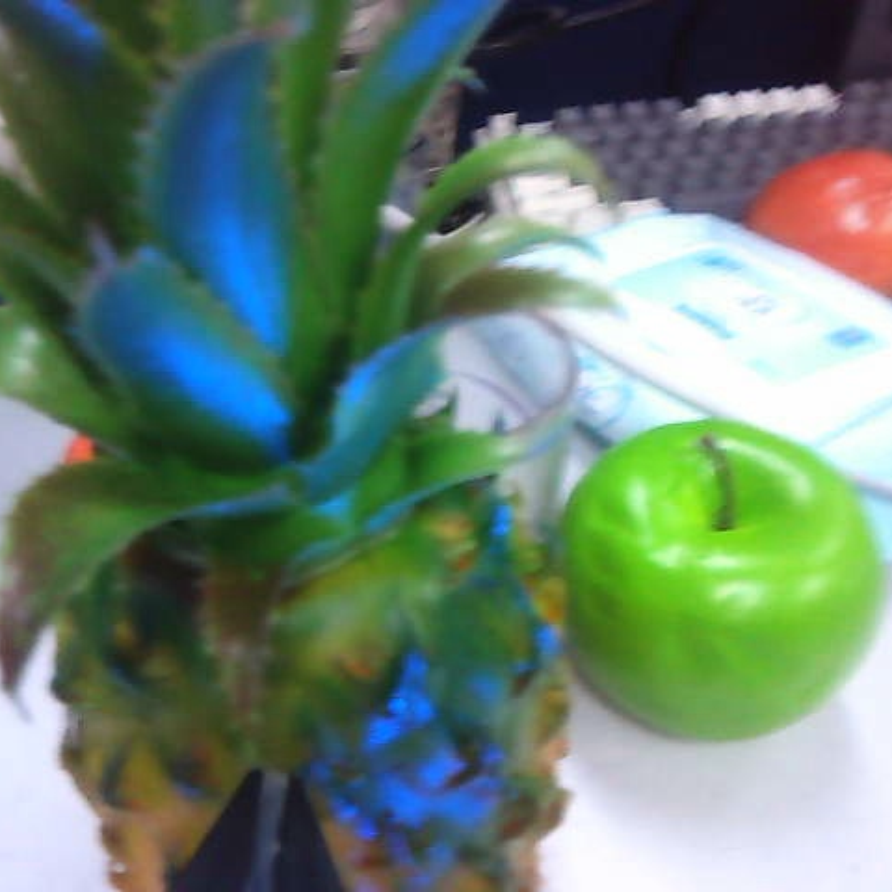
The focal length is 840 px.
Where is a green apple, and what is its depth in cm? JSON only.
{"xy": [720, 577], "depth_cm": 19.8}
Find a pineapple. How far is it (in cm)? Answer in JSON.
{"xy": [305, 612], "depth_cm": 12.0}
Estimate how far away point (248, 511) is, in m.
0.12
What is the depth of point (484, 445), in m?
0.13
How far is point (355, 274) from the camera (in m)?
0.11
